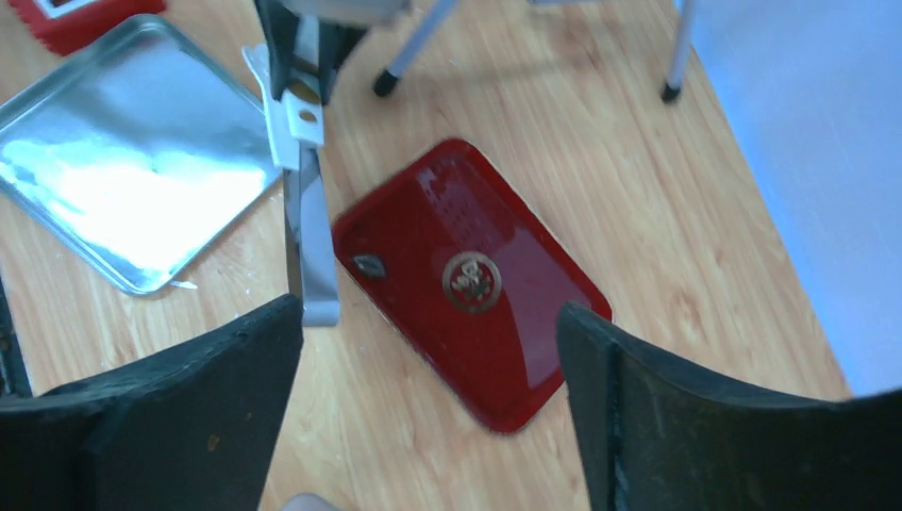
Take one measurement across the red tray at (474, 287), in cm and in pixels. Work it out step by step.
Physical size ≈ 16.8 cm
Edges: (409, 341), (542, 225)
Size in pixels = sqrt((542 - 409)^2 + (341 - 225)^2) = 176 px
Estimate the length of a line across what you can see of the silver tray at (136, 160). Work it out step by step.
Physical size ≈ 18.9 cm
Edges: (48, 228), (219, 66)
Size in pixels = sqrt((219 - 48)^2 + (228 - 66)^2) = 236 px
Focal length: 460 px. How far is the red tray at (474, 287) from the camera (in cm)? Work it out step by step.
Depth = focal length * physical size / size in pixels = 460 * 16.8 / 176 = 43.9 cm
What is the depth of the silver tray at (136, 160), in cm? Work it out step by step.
Depth = focal length * physical size / size in pixels = 460 * 18.9 / 236 = 36.8 cm
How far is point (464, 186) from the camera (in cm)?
43.5
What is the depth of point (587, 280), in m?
0.434
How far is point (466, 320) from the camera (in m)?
0.411
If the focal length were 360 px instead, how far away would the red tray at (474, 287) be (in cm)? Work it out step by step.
Depth = focal length * physical size / size in pixels = 360 * 16.8 / 176 = 34.4 cm
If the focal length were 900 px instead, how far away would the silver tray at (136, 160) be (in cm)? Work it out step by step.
Depth = focal length * physical size / size in pixels = 900 * 18.9 / 236 = 72.1 cm
